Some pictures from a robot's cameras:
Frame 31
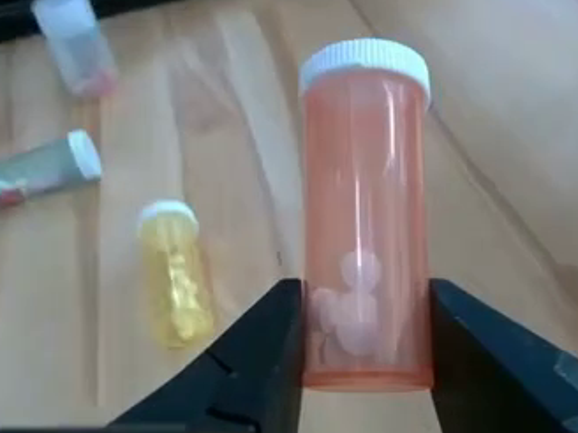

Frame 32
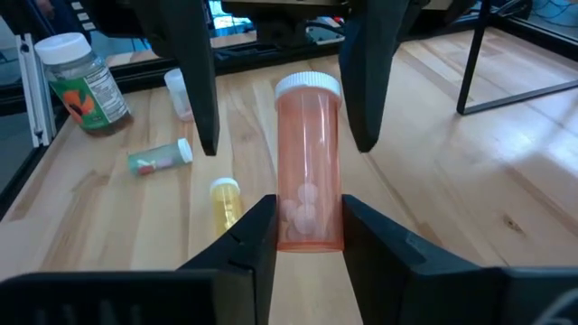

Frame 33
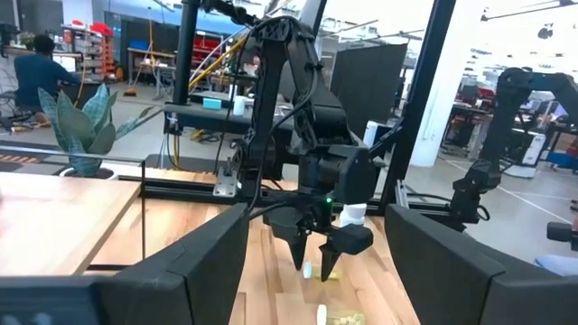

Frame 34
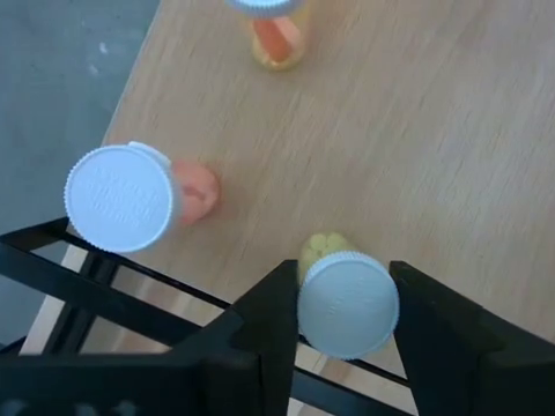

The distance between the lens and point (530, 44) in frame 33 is 159.4 inches.
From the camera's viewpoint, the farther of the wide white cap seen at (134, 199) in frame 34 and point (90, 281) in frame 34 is point (90, 281) in frame 34.
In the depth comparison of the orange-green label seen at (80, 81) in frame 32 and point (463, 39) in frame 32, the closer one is the orange-green label seen at (80, 81) in frame 32.
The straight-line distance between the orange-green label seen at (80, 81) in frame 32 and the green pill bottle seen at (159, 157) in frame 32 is 5.2 inches.
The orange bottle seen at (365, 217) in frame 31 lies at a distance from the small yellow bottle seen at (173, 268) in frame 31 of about 6.8 inches.
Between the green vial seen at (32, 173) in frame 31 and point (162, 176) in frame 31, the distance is 2.7 inches.
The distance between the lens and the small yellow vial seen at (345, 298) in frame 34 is 3.6 inches.
